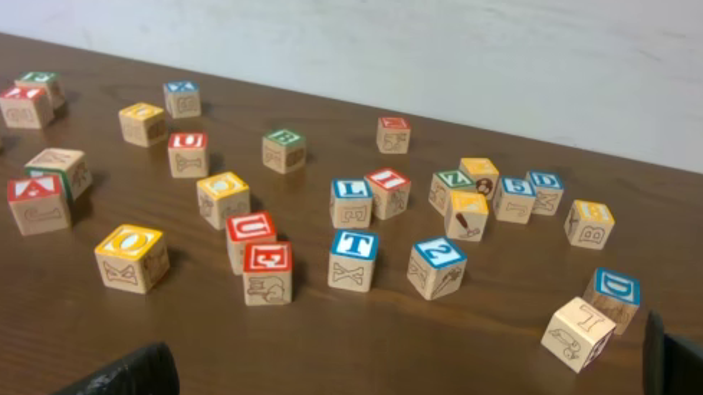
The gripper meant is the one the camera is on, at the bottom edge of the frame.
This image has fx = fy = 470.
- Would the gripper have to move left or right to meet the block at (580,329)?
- That's right.
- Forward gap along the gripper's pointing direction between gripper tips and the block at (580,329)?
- Something like 16.0 centimetres.
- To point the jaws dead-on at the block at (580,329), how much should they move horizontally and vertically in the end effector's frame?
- Go 10.6 centimetres right and 11.3 centimetres down.
